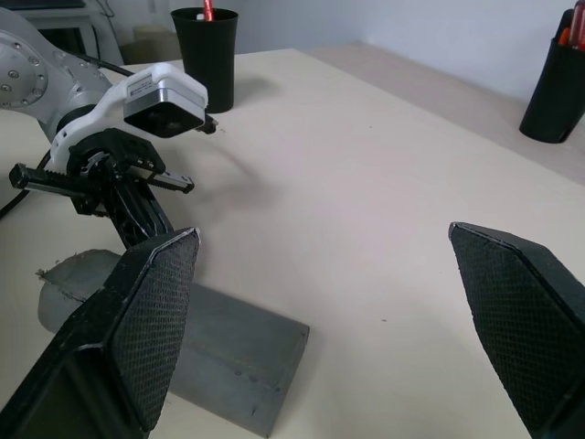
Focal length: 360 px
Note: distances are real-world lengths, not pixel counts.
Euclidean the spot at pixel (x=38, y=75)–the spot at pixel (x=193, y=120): 11.7cm.
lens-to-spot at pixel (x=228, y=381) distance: 17.6cm.
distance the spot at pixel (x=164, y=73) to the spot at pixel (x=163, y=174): 7.1cm.
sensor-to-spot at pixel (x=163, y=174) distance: 25.9cm.
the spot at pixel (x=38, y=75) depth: 25.1cm.
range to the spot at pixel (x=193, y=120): 24.4cm.
